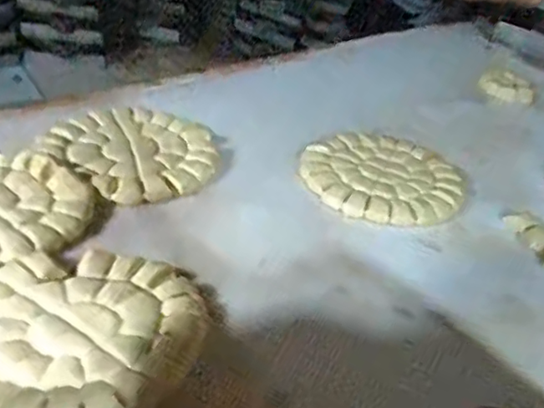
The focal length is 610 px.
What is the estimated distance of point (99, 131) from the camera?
109.9 cm

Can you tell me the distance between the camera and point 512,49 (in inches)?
67.55

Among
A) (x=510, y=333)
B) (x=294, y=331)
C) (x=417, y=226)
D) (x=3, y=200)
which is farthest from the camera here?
(x=510, y=333)

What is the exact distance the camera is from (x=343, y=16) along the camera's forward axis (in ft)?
7.362

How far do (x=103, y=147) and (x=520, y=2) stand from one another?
111.5 centimetres

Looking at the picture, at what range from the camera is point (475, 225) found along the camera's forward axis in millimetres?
1012

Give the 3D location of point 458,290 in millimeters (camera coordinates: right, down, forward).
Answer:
(322, 149, 1037)

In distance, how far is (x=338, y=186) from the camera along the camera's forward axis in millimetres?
1059

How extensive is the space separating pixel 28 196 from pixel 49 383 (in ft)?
1.159

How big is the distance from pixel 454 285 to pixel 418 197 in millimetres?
162

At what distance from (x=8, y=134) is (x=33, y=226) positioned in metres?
0.279

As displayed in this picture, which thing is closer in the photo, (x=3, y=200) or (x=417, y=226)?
(x=3, y=200)

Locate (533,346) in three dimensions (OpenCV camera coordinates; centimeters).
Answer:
(49.9, 27.2, 113.8)

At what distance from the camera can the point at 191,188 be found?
3.352ft

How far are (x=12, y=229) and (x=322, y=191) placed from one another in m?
0.485

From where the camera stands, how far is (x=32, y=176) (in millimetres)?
950

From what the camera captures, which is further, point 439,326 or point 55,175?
point 55,175

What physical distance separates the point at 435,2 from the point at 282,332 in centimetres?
126.2

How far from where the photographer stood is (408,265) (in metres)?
1.038

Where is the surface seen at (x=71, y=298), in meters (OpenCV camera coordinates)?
(-0.243, 0.114, 0.755)

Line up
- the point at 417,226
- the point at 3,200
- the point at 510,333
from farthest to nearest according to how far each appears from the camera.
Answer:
1. the point at 510,333
2. the point at 417,226
3. the point at 3,200

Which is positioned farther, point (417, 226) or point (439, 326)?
point (417, 226)

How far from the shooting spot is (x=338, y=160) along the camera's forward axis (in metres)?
1.104
